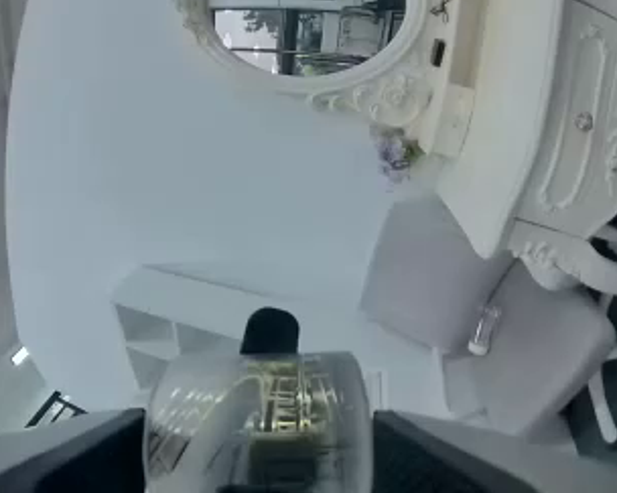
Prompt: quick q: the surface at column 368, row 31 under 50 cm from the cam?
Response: No

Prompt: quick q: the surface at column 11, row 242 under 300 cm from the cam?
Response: Yes

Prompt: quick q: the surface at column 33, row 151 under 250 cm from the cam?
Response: Yes

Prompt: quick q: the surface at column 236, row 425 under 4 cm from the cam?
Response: No

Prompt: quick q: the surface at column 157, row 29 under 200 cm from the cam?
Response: Yes

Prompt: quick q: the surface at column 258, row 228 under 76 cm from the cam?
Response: No

